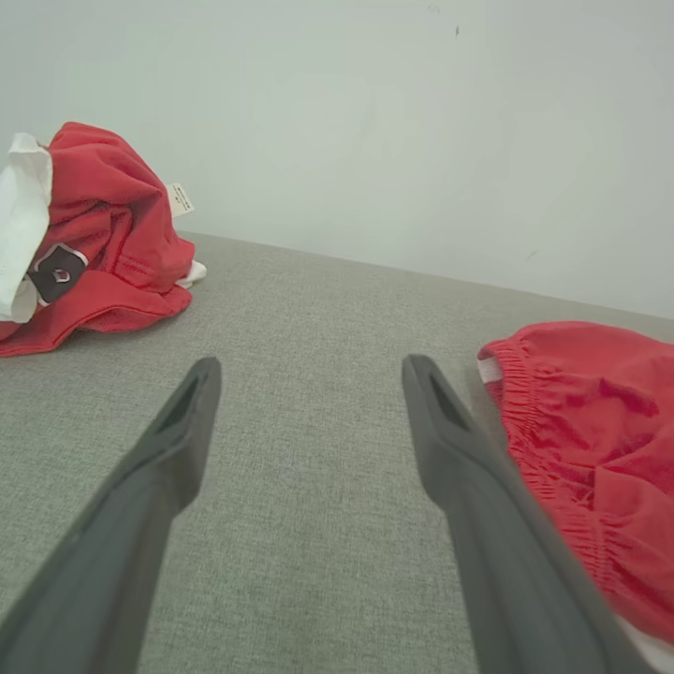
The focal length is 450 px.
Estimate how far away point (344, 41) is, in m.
0.535
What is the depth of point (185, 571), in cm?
19.1
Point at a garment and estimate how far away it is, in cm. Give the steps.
Location: (75, 260)
Edges: (6, 168), (50, 349)
Size in the image = √((50 - 6)² + (349 - 168)²) = 186 px
Actual size ≈ 10.6 cm
Distance = focal length × actual size / size in the image = 450 × 10.6 / 186 = 25.6 cm
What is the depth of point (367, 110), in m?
0.570
